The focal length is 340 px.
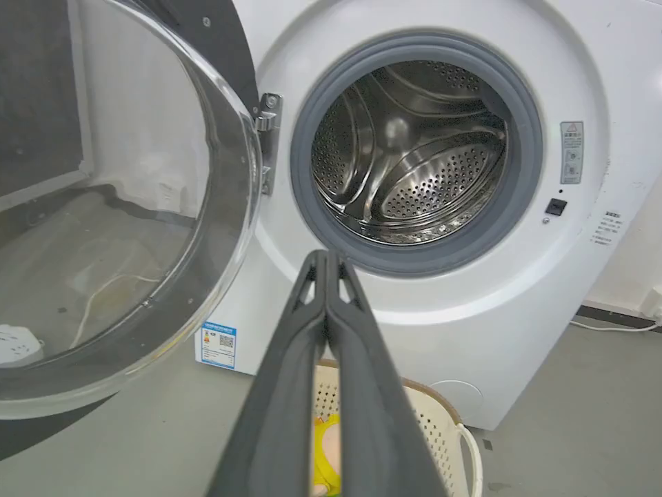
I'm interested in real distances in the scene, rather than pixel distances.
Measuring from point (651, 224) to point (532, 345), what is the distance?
766 millimetres

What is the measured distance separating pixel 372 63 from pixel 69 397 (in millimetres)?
440

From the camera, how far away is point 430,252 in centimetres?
52.4

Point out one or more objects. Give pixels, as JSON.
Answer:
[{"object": "door", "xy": [70, 207]}]

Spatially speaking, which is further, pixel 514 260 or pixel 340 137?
pixel 340 137

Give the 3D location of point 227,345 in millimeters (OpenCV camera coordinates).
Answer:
(-194, 182, 633)

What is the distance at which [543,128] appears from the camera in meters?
0.41

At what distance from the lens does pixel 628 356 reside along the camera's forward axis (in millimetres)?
962

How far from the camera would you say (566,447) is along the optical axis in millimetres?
677

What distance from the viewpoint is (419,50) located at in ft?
1.27

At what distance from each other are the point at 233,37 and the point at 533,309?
0.54 meters

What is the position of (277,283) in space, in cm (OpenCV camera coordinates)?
(-8.9, 5.7, 55.0)

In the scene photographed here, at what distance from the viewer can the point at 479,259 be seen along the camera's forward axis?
504 millimetres

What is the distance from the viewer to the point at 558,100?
1.277 ft

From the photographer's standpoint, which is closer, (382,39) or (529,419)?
(382,39)

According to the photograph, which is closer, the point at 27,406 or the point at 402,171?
the point at 27,406

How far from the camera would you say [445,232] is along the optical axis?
0.53 m

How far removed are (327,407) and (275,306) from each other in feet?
0.66
